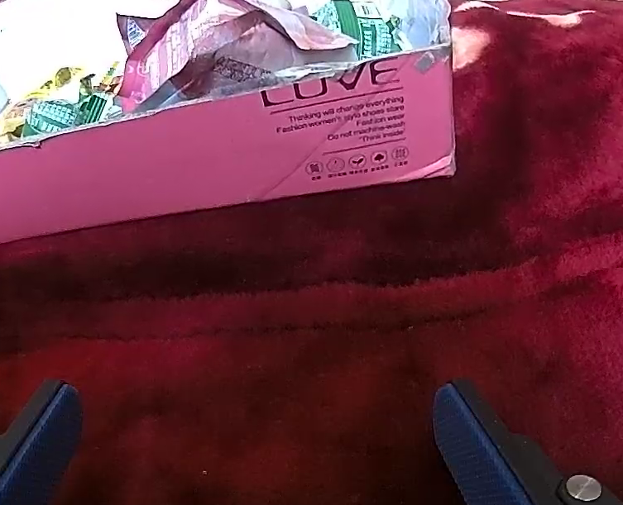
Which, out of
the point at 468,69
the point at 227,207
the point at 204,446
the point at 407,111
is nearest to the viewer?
the point at 204,446

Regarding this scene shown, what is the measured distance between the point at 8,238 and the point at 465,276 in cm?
18.7

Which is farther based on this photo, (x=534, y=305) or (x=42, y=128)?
(x=42, y=128)

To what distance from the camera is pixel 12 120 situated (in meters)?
0.231

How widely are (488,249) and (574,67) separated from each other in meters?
0.101

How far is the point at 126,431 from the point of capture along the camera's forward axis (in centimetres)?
14.3

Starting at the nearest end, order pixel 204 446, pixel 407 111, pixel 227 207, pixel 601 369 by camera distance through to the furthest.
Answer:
pixel 601 369
pixel 204 446
pixel 407 111
pixel 227 207

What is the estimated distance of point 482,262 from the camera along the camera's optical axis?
0.165 m

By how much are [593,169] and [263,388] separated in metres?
0.139

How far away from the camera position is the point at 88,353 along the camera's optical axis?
6.68 inches

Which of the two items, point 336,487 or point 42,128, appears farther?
point 42,128

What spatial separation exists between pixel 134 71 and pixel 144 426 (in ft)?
0.393

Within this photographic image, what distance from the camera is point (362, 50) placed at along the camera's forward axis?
214 millimetres

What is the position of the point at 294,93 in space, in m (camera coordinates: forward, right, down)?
(0.153, -0.005, -0.049)

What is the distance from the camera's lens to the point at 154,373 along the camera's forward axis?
0.158 meters

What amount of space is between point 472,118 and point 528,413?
0.421 ft

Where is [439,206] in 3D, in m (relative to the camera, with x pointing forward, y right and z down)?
(0.179, 0.046, -0.016)

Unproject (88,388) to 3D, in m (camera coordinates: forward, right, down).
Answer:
(0.158, -0.075, 0.047)

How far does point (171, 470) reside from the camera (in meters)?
0.129

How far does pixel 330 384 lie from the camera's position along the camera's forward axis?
0.465 ft

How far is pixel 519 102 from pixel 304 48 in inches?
4.03

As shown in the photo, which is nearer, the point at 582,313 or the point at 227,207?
the point at 582,313

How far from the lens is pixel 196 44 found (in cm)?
13.9
